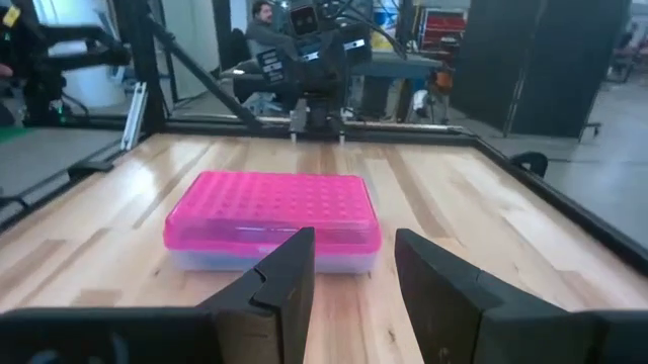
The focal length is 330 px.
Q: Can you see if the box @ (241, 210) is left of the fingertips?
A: yes
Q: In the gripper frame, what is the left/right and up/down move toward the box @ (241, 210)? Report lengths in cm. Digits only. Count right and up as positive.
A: -9.2, -8.2
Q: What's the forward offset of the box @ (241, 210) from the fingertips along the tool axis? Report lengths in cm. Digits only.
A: 19.7
